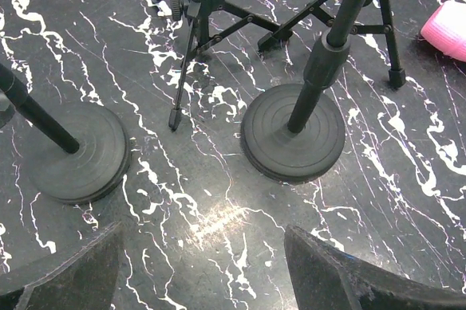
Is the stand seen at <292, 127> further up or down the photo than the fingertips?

up

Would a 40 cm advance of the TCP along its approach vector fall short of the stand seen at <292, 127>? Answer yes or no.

no

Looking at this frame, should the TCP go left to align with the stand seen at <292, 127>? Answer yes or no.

no

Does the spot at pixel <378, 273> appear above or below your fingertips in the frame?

below

